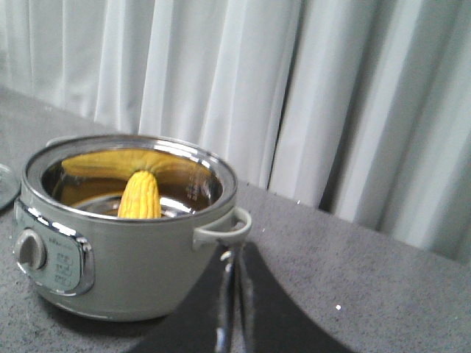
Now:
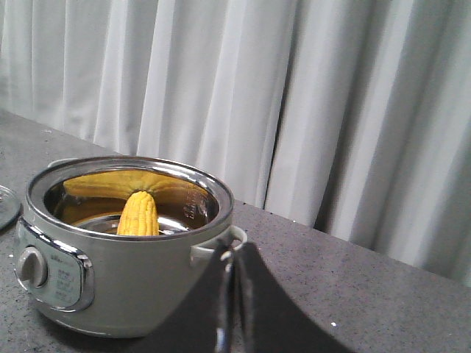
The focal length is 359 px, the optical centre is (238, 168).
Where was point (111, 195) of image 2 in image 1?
[111, 176]
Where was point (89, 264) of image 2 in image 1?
[88, 247]
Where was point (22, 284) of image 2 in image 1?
[21, 267]
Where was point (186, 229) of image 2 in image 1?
[189, 210]
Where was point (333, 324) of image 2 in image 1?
[338, 307]
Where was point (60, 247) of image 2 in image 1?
[59, 230]
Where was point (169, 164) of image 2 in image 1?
[171, 142]
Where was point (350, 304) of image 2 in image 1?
[355, 286]
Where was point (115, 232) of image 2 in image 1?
[115, 214]
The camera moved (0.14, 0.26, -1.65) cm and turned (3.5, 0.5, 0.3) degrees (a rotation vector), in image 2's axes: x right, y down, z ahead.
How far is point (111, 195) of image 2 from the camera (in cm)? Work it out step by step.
In image 1: (111, 176)
Lens distortion: small
With the camera's turn undone = (111, 176) rotated by (-3.5, -0.5, -0.3) degrees = (107, 199)
Parallax in x = 107 - 111 = -4 px, too small to triangulate
Estimated depth ~ 53.0 cm
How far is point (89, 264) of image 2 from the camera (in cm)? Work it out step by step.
In image 1: (88, 247)
Lens distortion: small
With the camera's turn undone = (88, 247) rotated by (-3.5, -0.5, -0.3) degrees = (82, 271)
Parallax in x = 82 - 89 = -7 px, too small to triangulate
Estimated depth ~ 33.1 cm
